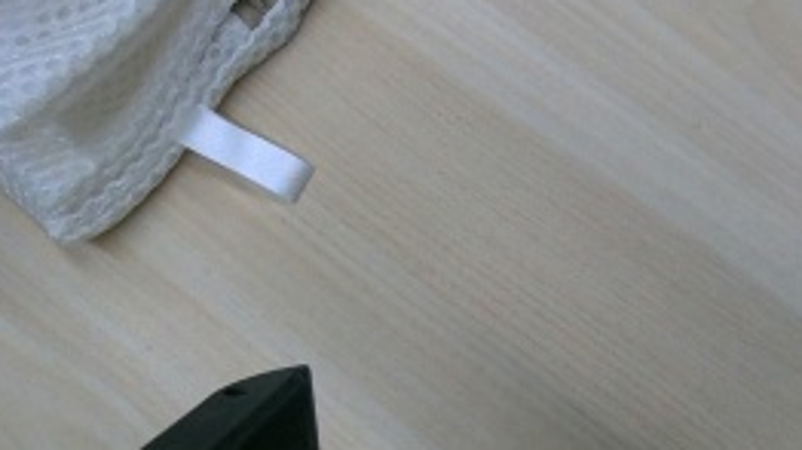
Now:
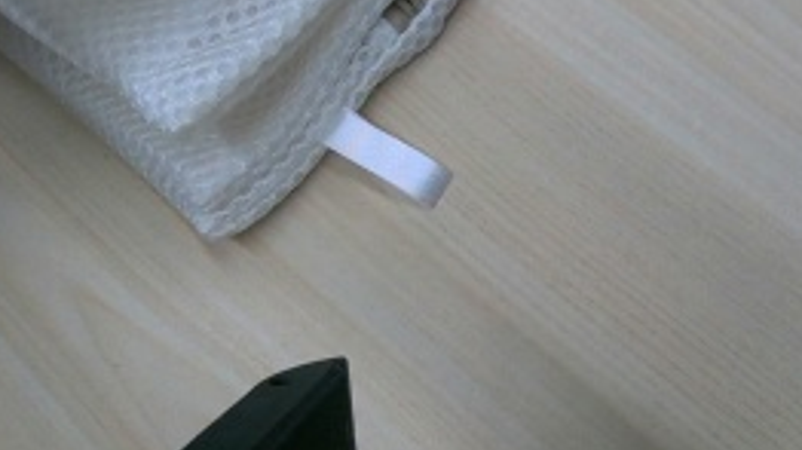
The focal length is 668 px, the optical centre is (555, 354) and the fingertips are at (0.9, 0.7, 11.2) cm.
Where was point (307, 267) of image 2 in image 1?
[171, 268]
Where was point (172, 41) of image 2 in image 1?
out of view
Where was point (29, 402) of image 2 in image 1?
out of view
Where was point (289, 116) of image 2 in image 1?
[139, 114]
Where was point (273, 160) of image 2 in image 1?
[127, 160]
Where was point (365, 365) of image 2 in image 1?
[237, 365]
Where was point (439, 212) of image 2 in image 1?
[302, 206]
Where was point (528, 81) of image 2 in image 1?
[385, 72]
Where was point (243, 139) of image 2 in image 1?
[93, 140]
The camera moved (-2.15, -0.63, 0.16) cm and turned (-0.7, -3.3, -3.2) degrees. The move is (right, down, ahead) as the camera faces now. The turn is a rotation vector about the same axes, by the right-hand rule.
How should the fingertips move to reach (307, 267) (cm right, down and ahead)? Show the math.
In image 1: (171, 268)
Lens distortion: small
Without the rotation = (171, 268) rotated by (0.7, 3.3, 3.2) degrees = (225, 243)
Shift in x = 225 - 307 = -82 px
Pixels from centre = 225 - 555 = -330 px
Depth = (focal length * move right - pixels from centre * move ahead) / shift = (668 * (-2.15) - (-330) * 0.16) / (-82) = (-1436.2 - (-52.8)) / (-82) = -1383.4 / (-82) = 16.9 cm
Right of the camera = (x - centre x) * depth / focal length = (307 - 555) * 16.9 / 668 = -6.3 cm
Down from the camera = (y - centre y) * depth / focal length = (267 - 354) * 16.9 / 668 = -2.2 cm
Offset = (right, down, depth) - fingertips = (-6.3, -2.2, 16.9) - (0.9, 0.7, 11.2) = (-7.2, -2.9, 5.7) cm
Is that point where the fingertips would close? no
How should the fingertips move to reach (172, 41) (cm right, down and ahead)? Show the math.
In image 1: out of view, so can't triangulate
Estimated depth: about 13.9 cm
Right of the camera: about -8.1 cm
Down from the camera: about -6.6 cm
Offset = (right, down, depth) - fingertips = (-8.1, -6.6, 13.9) - (0.9, 0.7, 11.2) = (-9.0, -7.3, 2.7) cm
Is that point where the fingertips would close? no
